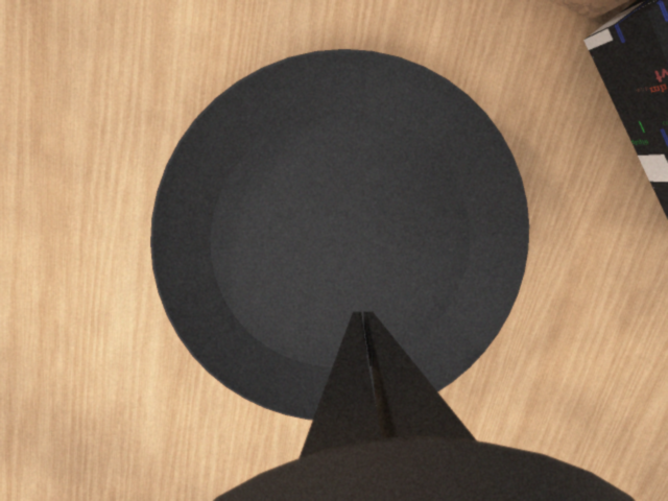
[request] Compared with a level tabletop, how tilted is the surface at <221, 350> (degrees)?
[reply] About 40°
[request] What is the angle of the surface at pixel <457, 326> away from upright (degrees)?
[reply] About 52°
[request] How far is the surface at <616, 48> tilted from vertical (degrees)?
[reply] About 0°
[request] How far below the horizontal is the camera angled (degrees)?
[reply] About 76°
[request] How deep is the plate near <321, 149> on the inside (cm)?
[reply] About 1.7cm
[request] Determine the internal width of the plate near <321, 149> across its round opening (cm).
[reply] About 17.3cm
